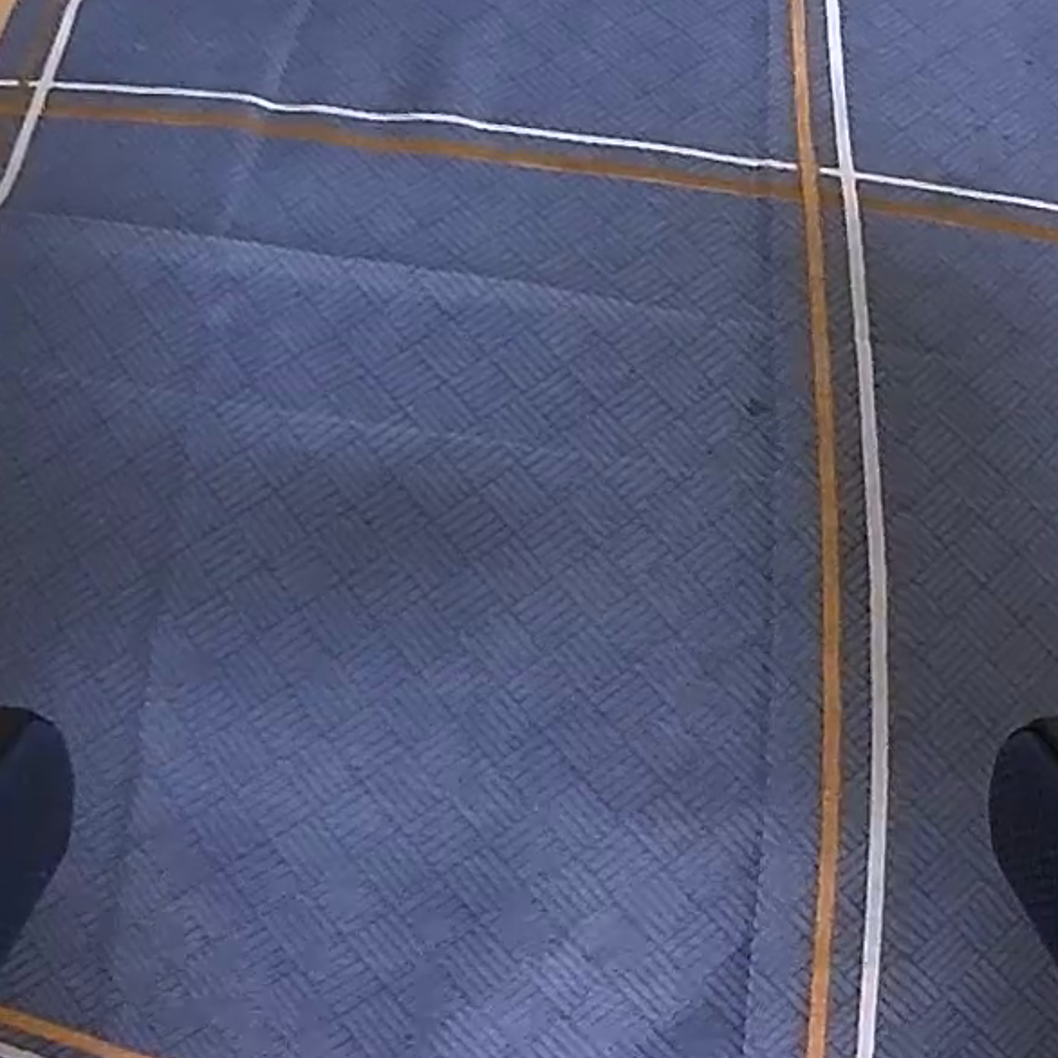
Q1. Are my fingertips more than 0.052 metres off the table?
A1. Yep.

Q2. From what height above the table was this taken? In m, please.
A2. 0.208

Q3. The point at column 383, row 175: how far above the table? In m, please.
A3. 0.000

